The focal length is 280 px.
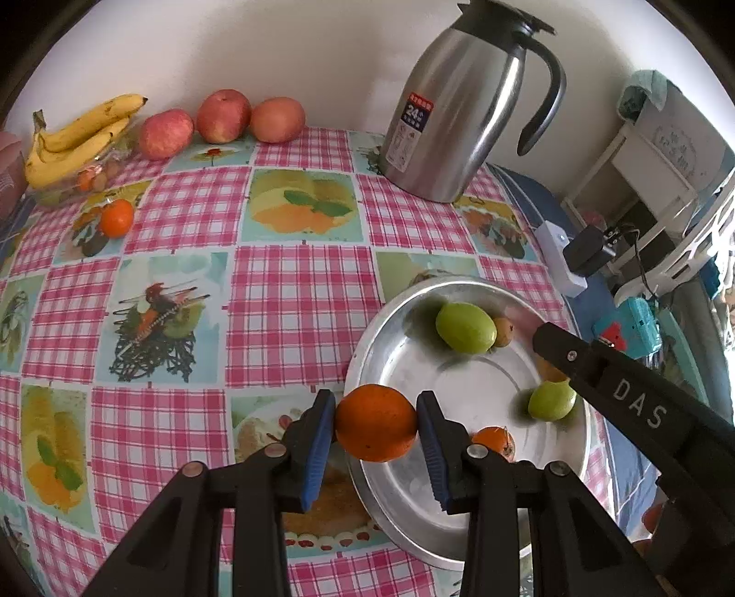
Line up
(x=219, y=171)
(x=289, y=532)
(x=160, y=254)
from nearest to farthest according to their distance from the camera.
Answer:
1. (x=289, y=532)
2. (x=160, y=254)
3. (x=219, y=171)

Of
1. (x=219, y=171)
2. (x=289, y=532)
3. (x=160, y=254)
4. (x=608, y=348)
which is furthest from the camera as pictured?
(x=219, y=171)

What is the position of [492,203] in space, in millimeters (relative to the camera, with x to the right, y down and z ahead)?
(173, -173, 356)

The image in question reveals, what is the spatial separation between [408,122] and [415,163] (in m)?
0.049

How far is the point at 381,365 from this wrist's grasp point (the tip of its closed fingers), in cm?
6.5

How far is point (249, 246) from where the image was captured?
218mm

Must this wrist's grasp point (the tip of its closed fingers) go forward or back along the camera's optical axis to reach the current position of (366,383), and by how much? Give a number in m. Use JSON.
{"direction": "forward", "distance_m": 0.043}

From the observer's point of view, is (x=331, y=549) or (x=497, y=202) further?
(x=497, y=202)

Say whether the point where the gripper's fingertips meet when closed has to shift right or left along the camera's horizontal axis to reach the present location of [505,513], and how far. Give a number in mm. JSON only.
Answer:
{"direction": "right", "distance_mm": 30}

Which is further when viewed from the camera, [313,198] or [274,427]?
[313,198]

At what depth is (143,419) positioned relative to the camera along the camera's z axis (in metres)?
0.137

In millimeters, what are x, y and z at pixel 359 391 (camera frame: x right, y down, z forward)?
(-5, 27, 109)

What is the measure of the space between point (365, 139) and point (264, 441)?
39.5 centimetres

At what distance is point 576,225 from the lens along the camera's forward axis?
18.04 inches

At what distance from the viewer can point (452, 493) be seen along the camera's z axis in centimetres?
6.1

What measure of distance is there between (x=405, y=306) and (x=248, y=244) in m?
0.142

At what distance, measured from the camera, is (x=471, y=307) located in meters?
0.209

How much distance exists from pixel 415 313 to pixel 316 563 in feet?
0.631

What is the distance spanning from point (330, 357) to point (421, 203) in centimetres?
21.8

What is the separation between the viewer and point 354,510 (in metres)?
0.153

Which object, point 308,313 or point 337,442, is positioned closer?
point 337,442

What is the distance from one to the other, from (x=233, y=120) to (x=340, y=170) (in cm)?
15.9

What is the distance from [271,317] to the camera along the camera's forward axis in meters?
0.197

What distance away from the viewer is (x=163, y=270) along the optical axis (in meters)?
0.186

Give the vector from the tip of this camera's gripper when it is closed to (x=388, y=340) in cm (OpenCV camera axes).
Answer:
(1.1, -2.2, 6.7)

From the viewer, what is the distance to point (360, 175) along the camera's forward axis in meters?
0.302

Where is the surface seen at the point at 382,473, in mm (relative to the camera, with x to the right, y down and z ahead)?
(6, 98, 165)
